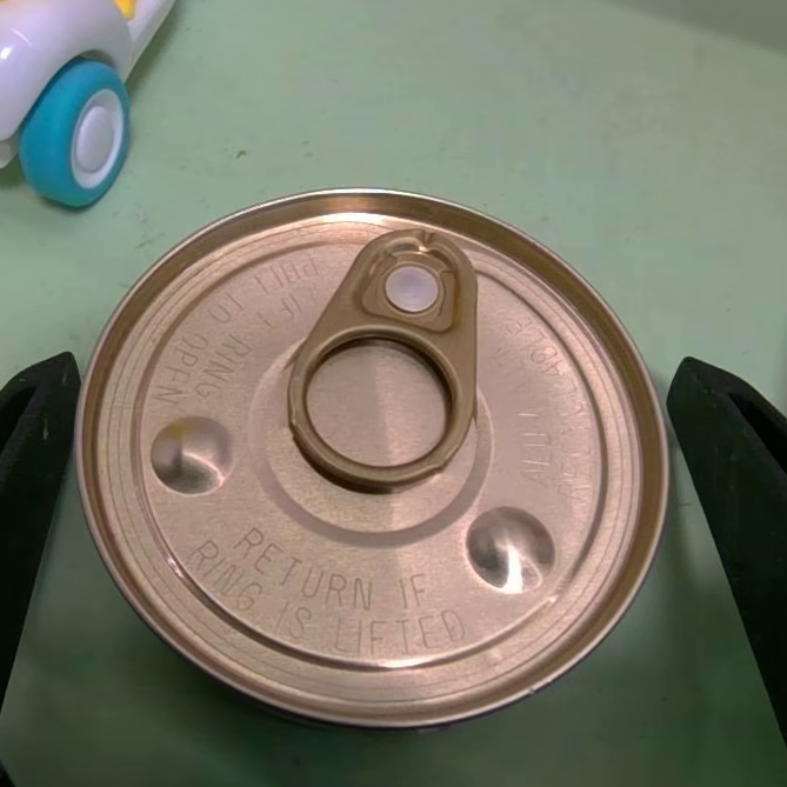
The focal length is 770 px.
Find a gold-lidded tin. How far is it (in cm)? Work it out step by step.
Location: (371, 451)
Edges: (78, 458), (666, 458)
Apparent size = 666 − 78 = 588 px
Real size ≈ 8.3 cm
Distance = focal length × real size / apparent size = 770 × 8.3 / 588 = 10.9 cm
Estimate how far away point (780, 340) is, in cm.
14.1
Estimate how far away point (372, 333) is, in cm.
10.6
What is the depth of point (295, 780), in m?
0.110
